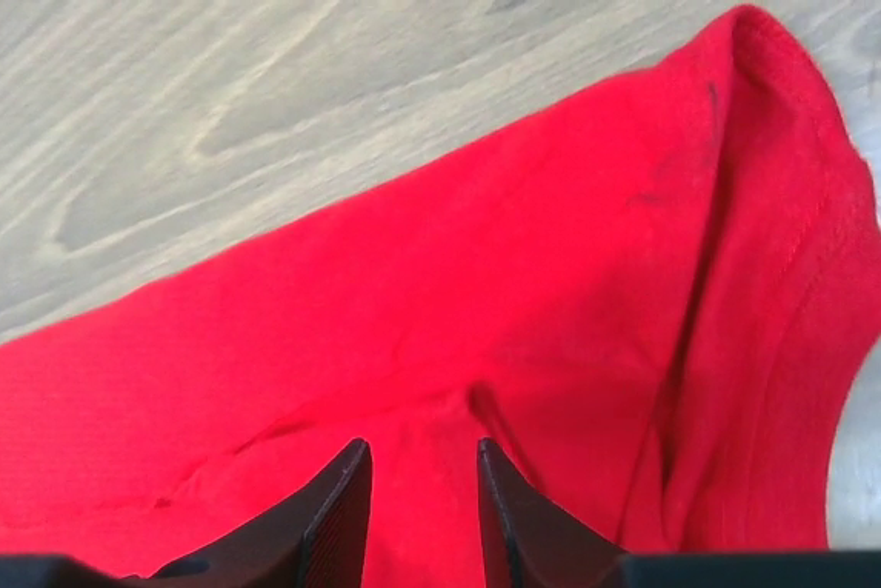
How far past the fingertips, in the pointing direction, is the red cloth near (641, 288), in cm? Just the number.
4.4
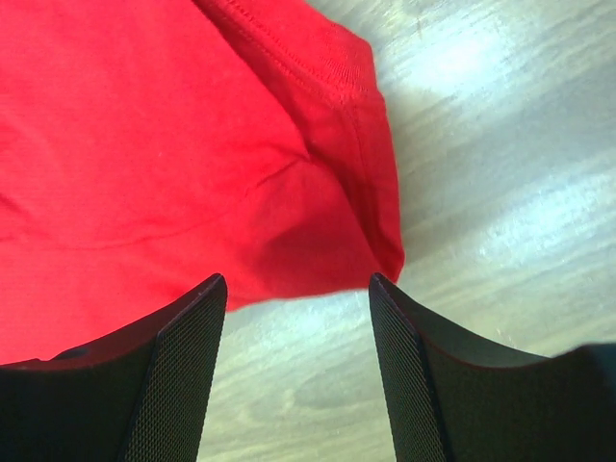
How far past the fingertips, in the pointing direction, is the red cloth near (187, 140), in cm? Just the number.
6.7
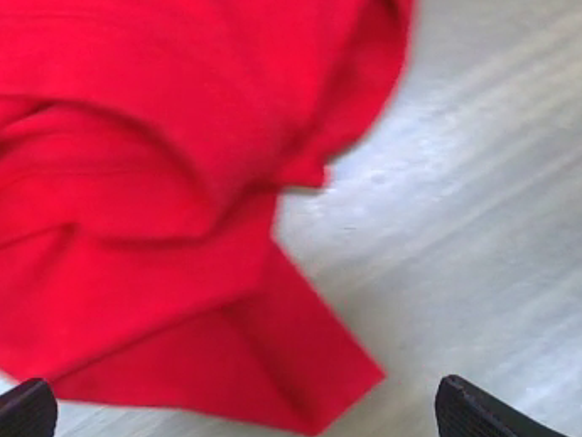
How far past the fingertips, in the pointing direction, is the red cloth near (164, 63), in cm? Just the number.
6.7
